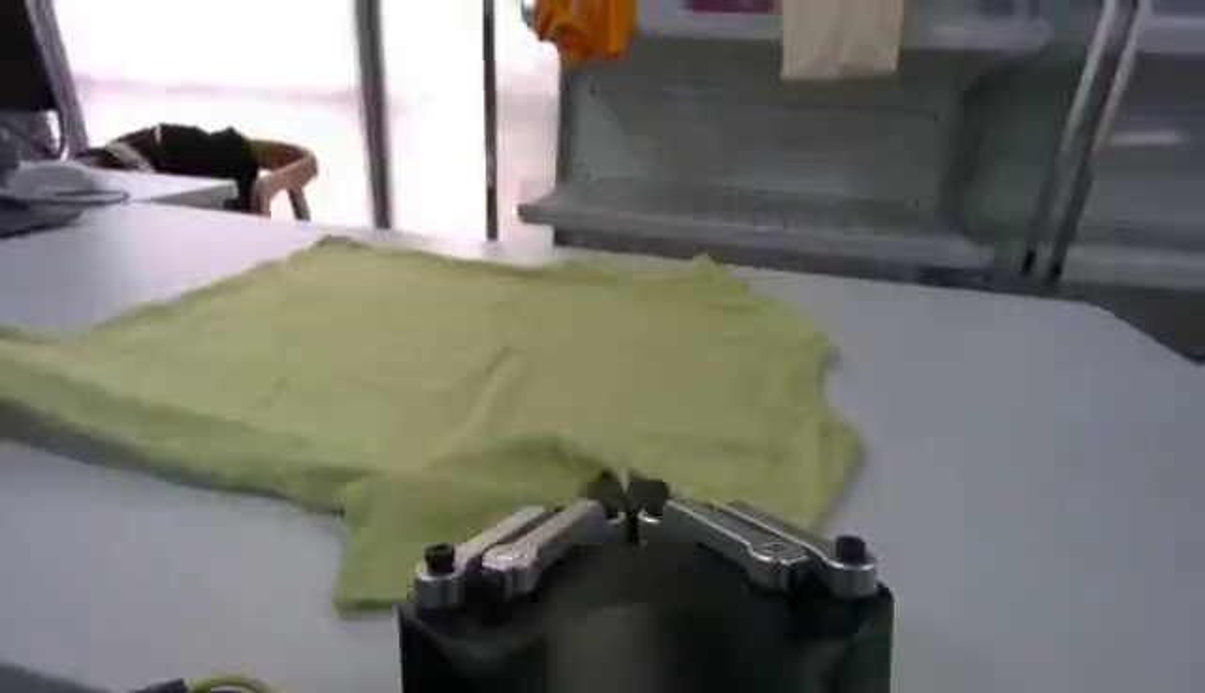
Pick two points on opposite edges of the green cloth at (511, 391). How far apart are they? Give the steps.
Real size ≈ 44.5 cm
Endpoints: (133, 464), (821, 333)
Apparent size = √((821 − 133)² + (464 − 333)²) = 700 px
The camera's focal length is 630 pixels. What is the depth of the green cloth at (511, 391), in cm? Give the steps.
Depth = focal length × real size ÷ apparent size = 630 × 44.5 ÷ 700 = 40.0 cm
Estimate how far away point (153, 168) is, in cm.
173.2
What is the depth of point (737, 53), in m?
1.41
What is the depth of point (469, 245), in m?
0.73
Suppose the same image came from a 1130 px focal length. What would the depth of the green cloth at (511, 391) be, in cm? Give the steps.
Depth = focal length × real size ÷ apparent size = 1130 × 44.5 ÷ 700 = 71.8 cm
